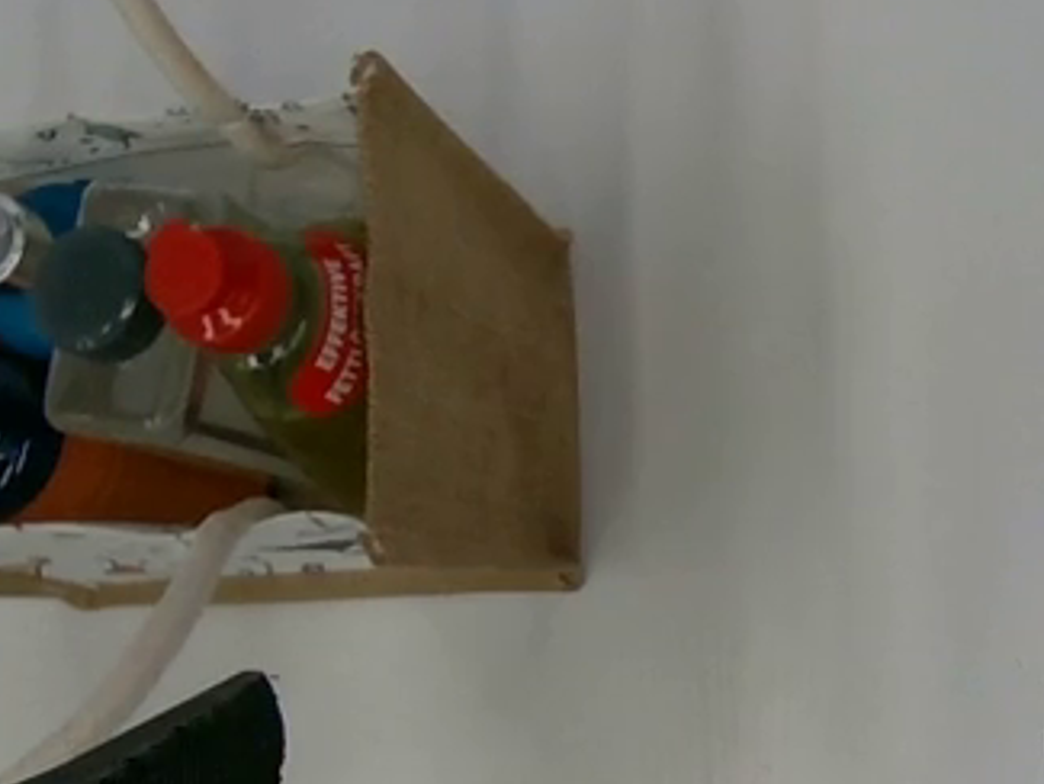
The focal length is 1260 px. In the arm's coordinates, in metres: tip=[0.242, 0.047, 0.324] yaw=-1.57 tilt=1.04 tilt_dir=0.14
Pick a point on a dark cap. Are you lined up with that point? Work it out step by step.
Dark cap: pixel (94, 313)
Going straight down, the gripper lands at: (860, 702)
Error right in the picture ≈ -0.185 m
Error up in the picture ≈ 0.099 m
Picture right, in the arm's axes = (cos(yaw), sin(yaw)) = (cos(-1.57), sin(-1.57)) = (0.001, -1.000)
Picture up, in the arm's axes = (-sin(yaw), cos(yaw)) = (1.000, 0.001)
Move = error right * picture right + error up * picture up = -0.185 * (0.001, -1.000) + 0.099 * (1.000, 0.001) = (0.099, 0.185) m
New position = tip + move = (0.242, 0.047) + (0.099, 0.185) = (0.341, 0.232) m
Distance to move = sqrt(0.099^2 + 0.185^2) = 0.210 m
Lined up (within 0.02 m)? 0.210 >= 0.02, so no
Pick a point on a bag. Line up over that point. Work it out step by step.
Bag: pixel (473, 509)
Going straight down, the gripper lands at: (860, 702)
Error right in the picture ≈ -0.110 m
Error up in the picture ≈ 0.058 m
Picture right, in the arm's axes = (cos(yaw), sin(yaw)) = (cos(-1.57), sin(-1.57)) = (0.001, -1.000)
Picture up, in the arm's axes = (-sin(yaw), cos(yaw)) = (1.000, 0.001)
Move = error right * picture right + error up * picture up = -0.110 * (0.001, -1.000) + 0.058 * (1.000, 0.001) = (0.058, 0.110) m
New position = tip + move = (0.242, 0.047) + (0.058, 0.110) = (0.300, 0.157) m
Distance to move = sqrt(0.058^2 + 0.110^2) = 0.124 m
Lined up before moving (within 0.02 m)? 0.124 >= 0.02, so no
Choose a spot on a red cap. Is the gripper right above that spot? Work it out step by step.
Red cap: pixel (216, 281)
Going straight down, the gripper lands at: (860, 702)
Error right in the picture ≈ -0.133 m
Error up in the picture ≈ 0.096 m
Picture right, in the arm's axes = (cos(yaw), sin(yaw)) = (cos(-1.57), sin(-1.57)) = (0.001, -1.000)
Picture up, in the arm's axes = (-sin(yaw), cos(yaw)) = (1.000, 0.001)
Move = error right * picture right + error up * picture up = -0.133 * (0.001, -1.000) + 0.096 * (1.000, 0.001) = (0.096, 0.133) m
New position = tip + move = (0.242, 0.047) + (0.096, 0.133) = (0.338, 0.180) m
Distance to move = sqrt(0.096^2 + 0.133^2) = 0.164 m
Lined up (within 0.02 m)? 0.164 >= 0.02, so no
